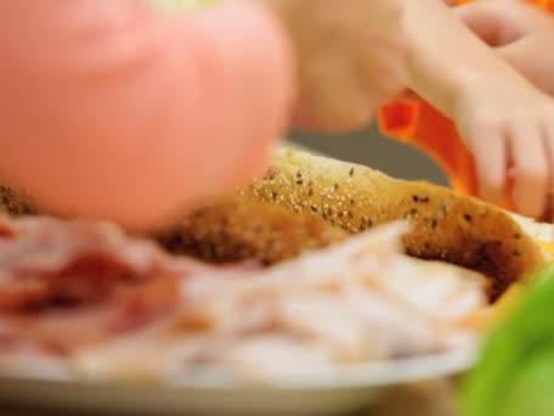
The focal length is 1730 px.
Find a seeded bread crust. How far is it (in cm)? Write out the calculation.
Location: (401, 201)
Opposite edges: (270, 172), (542, 259)
Size in the image = sqrt((542 - 270)^2 + (259 - 172)^2) = 286 px
Physical size ≈ 17.0 cm
Distance = focal length * physical size / size in the image = 1730 * 17.0 / 286 = 102.8 cm
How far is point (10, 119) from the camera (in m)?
0.715
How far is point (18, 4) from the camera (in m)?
0.705
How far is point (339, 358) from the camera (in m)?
0.773
